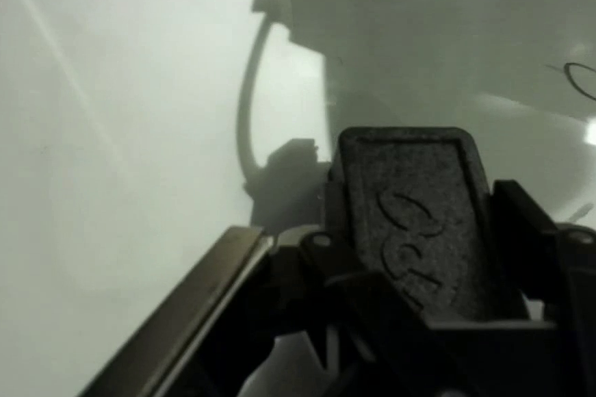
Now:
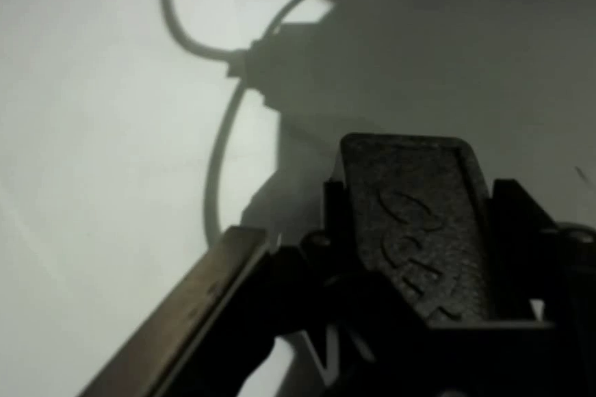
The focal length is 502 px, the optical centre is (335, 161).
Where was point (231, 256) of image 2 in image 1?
on the gripper
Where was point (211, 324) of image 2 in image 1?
on the gripper
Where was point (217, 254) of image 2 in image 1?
on the gripper
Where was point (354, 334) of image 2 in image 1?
on the gripper
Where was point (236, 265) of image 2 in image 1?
on the gripper
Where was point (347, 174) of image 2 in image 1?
on the gripper
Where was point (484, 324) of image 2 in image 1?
on the gripper
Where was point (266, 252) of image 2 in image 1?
on the gripper
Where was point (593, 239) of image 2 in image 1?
on the gripper
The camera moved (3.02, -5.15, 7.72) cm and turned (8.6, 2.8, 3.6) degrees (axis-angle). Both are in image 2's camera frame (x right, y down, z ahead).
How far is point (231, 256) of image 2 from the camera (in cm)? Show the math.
Match in image 1: it moves with the camera, so can't triangulate
Estimated depth ≈ 11.3 cm
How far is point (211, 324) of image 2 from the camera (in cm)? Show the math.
Match in image 1: it moves with the camera, so can't triangulate
Estimated depth ≈ 9.2 cm
